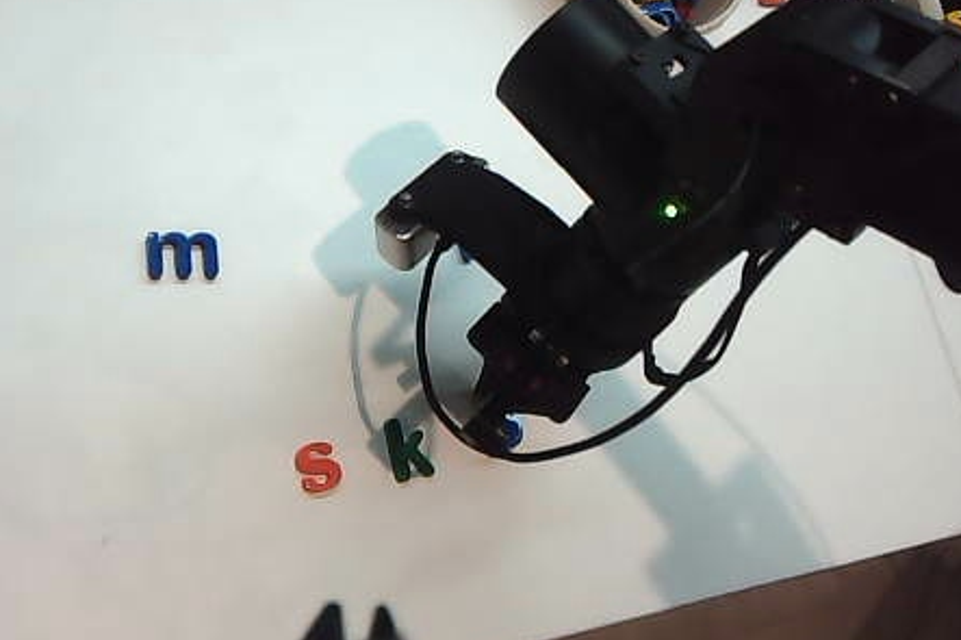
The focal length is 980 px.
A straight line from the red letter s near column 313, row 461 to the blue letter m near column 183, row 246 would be 12.3 cm long.
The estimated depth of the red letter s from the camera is 47.5 cm.
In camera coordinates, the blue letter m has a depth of 48.6 cm.
